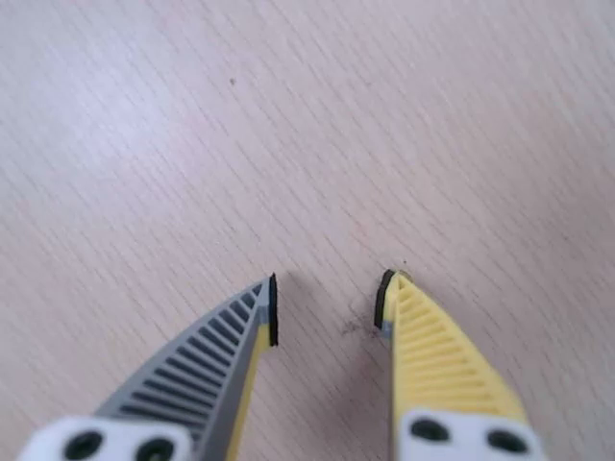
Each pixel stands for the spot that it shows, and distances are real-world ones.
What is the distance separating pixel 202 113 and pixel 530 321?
11.0 cm

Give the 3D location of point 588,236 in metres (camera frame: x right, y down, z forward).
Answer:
(0.080, 0.003, 0.121)

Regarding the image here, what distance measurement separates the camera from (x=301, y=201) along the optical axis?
0.12m

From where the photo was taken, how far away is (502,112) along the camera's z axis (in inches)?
4.59

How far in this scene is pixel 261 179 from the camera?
4.81 inches

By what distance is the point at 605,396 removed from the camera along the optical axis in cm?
12.8

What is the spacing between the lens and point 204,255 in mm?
127

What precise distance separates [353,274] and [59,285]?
0.09 meters

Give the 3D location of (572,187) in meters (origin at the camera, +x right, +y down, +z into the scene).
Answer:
(0.075, -0.010, 0.119)

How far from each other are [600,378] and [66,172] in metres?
0.17

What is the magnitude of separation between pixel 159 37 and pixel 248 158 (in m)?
0.04

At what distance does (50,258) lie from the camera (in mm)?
129

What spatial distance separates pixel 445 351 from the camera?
0.09m

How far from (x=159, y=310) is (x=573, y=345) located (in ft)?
0.40

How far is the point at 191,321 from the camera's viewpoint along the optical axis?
0.13m

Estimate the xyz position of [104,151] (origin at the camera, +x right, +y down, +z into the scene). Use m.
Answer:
(-0.054, -0.021, 0.123)

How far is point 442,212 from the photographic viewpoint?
121 mm

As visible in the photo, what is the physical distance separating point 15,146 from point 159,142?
4.1 cm
